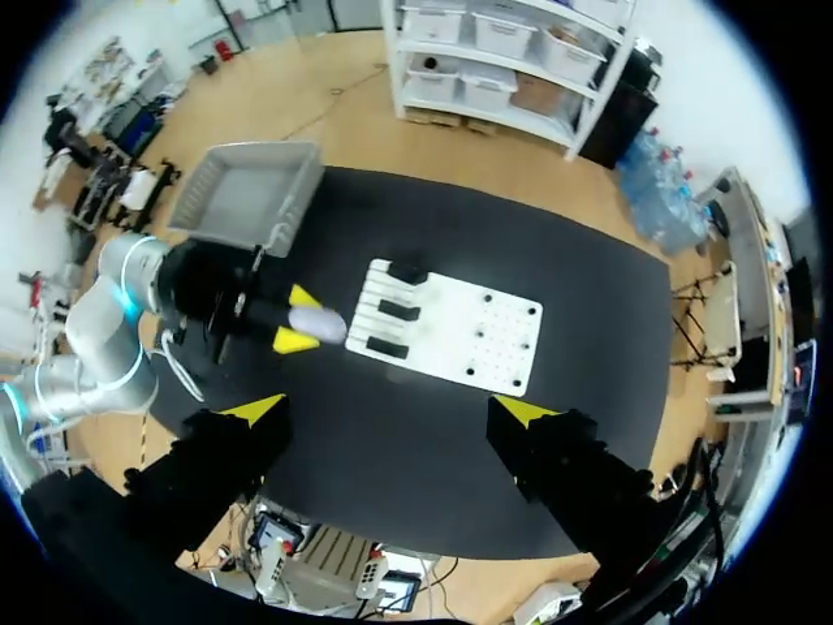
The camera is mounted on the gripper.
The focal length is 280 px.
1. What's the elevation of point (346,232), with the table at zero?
0.0cm
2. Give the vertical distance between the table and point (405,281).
2.1cm
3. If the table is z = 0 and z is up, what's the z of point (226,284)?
21.0cm
